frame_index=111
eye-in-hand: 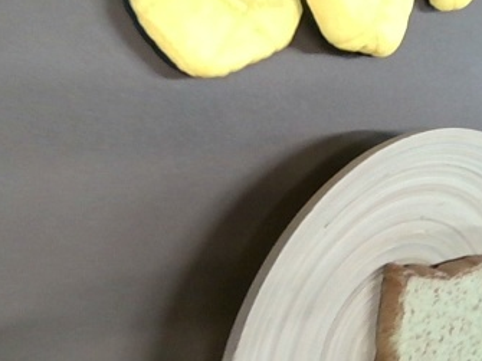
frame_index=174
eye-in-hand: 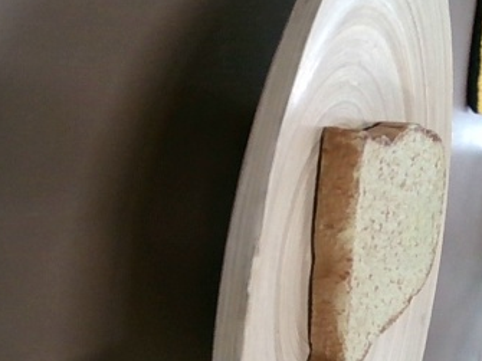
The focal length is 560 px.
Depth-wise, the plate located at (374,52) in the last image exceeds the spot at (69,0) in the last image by eleven centimetres.
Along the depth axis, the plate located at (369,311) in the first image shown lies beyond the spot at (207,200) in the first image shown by six centimetres.
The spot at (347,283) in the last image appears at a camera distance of twenty-four centimetres.
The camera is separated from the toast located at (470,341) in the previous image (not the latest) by thirty-five centimetres.
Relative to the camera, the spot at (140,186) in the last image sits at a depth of eighteen centimetres.
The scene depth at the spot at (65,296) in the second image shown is sixteen centimetres.
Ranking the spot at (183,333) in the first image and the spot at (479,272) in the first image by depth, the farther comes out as the spot at (479,272) in the first image.
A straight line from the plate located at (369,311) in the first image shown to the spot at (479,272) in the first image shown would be eight centimetres long.
